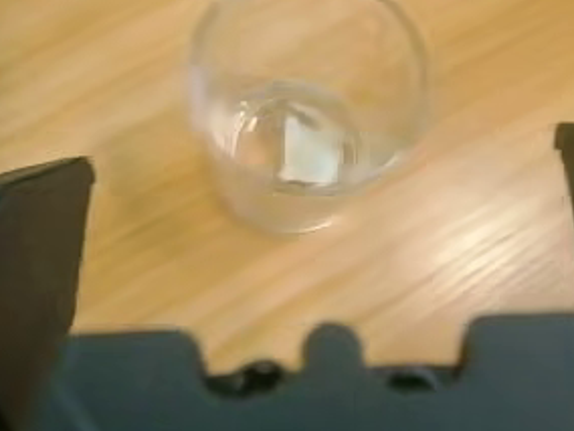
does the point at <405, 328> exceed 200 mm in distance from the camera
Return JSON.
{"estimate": true}

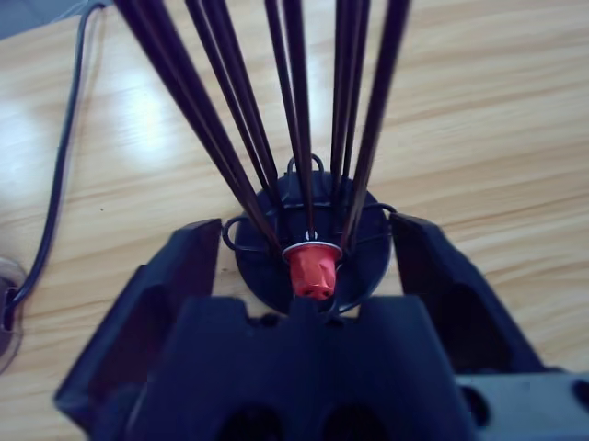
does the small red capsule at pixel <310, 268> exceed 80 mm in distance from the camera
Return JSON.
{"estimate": true}

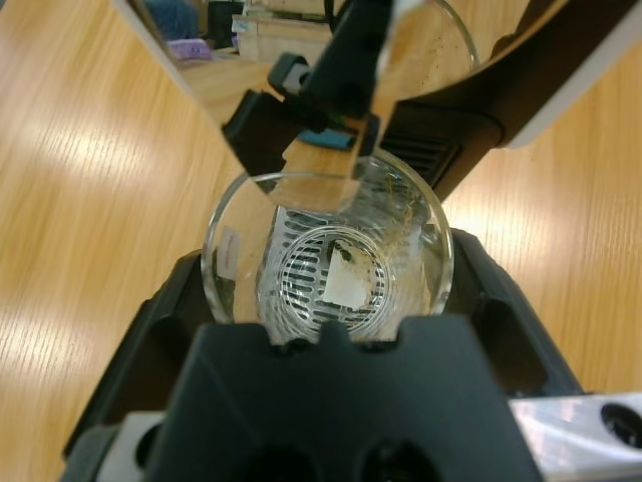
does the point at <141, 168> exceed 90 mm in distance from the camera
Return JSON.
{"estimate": true}

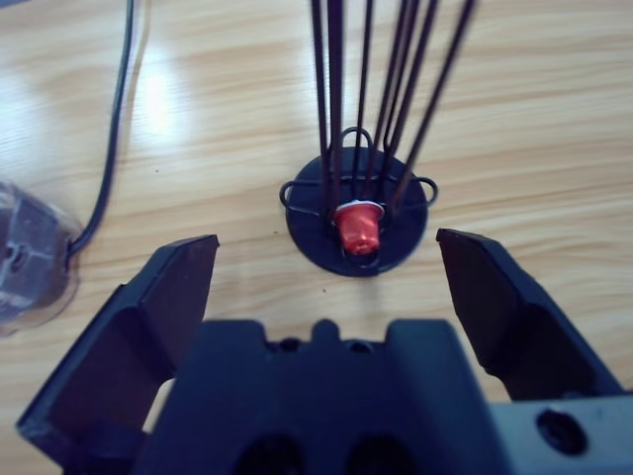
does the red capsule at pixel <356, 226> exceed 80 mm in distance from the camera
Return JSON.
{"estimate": true}

